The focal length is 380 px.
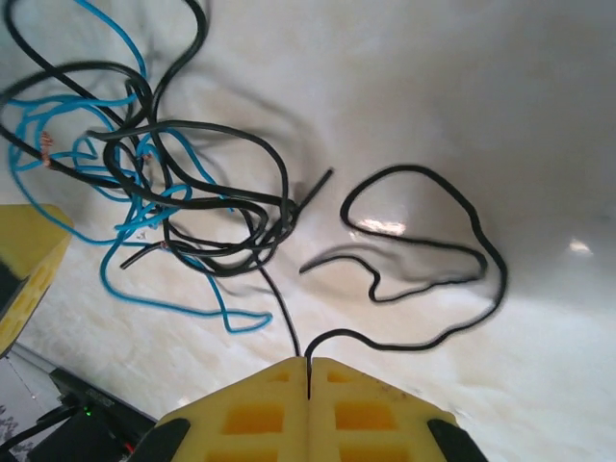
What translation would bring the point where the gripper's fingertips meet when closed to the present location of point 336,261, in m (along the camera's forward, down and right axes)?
(0.029, -0.027, 0.008)

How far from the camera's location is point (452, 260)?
10.1 centimetres

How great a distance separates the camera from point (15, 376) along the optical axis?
56.4cm

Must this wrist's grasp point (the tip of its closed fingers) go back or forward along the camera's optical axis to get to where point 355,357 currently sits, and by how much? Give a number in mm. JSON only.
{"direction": "forward", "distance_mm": 47}

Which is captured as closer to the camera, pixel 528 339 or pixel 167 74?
pixel 528 339

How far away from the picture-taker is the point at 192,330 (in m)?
0.198

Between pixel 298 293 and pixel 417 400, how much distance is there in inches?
2.96

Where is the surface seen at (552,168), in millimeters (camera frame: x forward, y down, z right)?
(79, -14, 51)

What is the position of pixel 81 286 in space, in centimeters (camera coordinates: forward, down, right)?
(25.5, 3.5, -15.4)

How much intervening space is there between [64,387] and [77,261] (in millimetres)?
236

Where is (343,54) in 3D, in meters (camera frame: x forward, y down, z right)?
(0.091, -0.044, 0.008)

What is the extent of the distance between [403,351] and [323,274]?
0.037 metres

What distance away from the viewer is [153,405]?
29.3cm

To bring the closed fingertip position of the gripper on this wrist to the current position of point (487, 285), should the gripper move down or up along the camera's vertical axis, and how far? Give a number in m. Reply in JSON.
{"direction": "up", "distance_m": 0.022}

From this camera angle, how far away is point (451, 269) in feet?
0.335

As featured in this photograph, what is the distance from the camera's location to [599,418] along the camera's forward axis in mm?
99

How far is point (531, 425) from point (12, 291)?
0.180 meters

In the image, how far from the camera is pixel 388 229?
10.7 cm

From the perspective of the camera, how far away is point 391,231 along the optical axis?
0.107m

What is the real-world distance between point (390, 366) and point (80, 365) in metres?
0.340

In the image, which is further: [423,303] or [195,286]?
[195,286]

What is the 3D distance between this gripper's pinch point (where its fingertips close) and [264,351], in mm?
82

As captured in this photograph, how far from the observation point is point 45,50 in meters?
0.153

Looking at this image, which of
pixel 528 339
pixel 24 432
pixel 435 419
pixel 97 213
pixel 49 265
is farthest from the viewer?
pixel 24 432

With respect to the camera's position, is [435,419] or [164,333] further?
[164,333]

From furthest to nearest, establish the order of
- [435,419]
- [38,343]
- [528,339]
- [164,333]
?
[38,343], [164,333], [528,339], [435,419]

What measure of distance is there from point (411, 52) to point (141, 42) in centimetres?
9.1
